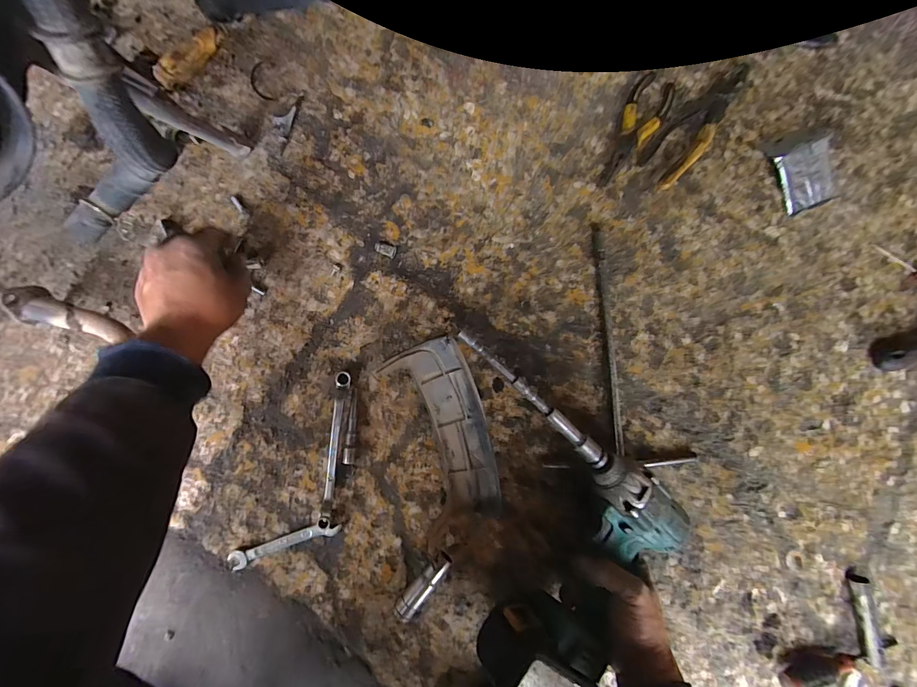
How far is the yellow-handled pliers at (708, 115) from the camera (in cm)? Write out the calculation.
Opposite edges: (643, 165), (744, 63)
Actual size across the line of sight: about 18.0 cm
Size in the image = sqrt((744 - 643)^2 + (165 - 63)^2) = 144 px
Focal length: about 390 px
Distance = focal length * actual size / size in the image = 390 * 18.0 / 144 = 48.8 cm
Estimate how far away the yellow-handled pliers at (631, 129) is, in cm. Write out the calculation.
Opposite edges: (655, 74), (599, 187)
Actual size across the line of sight: about 15.7 cm
Size in the image = sqrt((655 - 599)^2 + (187 - 74)^2) = 126 px
Distance = focal length * actual size / size in the image = 390 * 15.7 / 126 = 48.6 cm
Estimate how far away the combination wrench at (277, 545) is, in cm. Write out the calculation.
Opposite edges: (229, 565), (341, 524)
Actual size across the line of sight: about 12.8 cm
Size in the image = sqrt((341 - 229)^2 + (565 - 524)^2) = 119 px
Distance = focal length * actual size / size in the image = 390 * 12.8 / 119 = 41.9 cm
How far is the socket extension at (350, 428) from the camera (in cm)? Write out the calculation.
Opposite edges: (356, 392), (346, 465)
Actual size across the line of sight: about 8.2 cm
Size in the image = sqrt((356 - 346)^2 + (465 - 392)^2) = 74 px
Distance = focal length * actual size / size in the image = 390 * 8.2 / 74 = 43.2 cm
